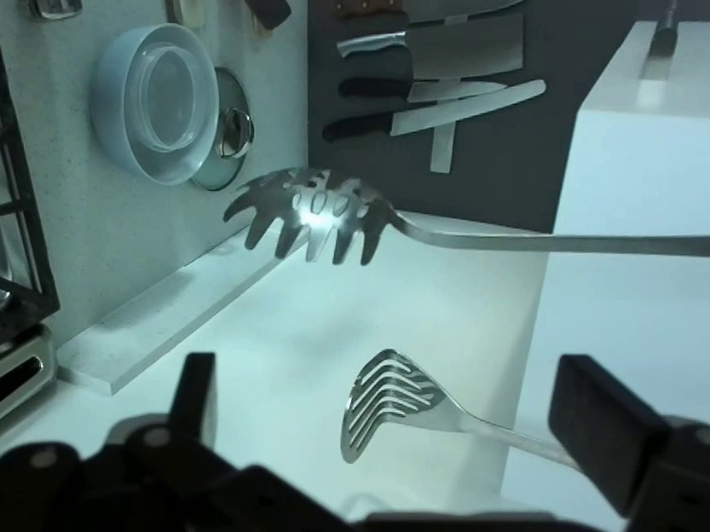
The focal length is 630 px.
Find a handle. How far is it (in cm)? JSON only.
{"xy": [367, 43], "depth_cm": 105.0}
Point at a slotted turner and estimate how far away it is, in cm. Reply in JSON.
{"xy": [398, 397], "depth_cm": 48.8}
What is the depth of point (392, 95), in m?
1.059
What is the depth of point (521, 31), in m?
0.937
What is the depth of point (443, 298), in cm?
87.4
